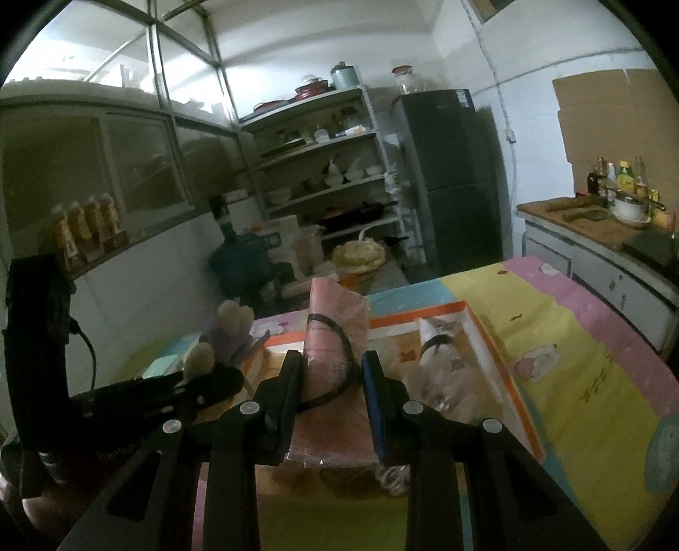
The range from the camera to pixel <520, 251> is 66.7 in.
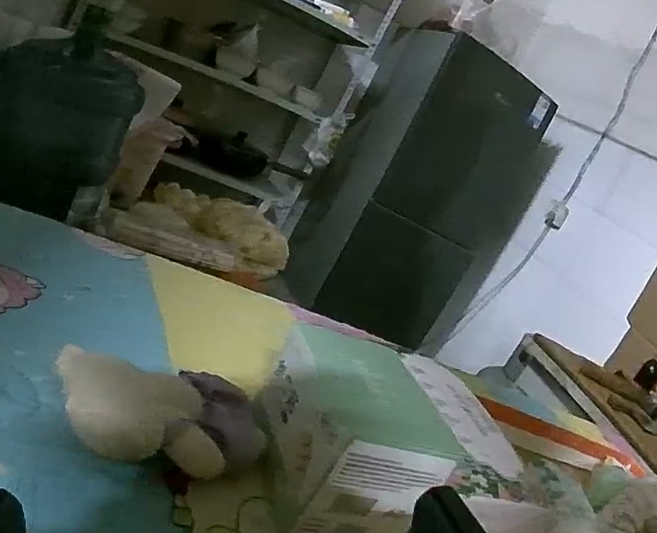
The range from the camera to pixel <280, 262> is 54.3 in.
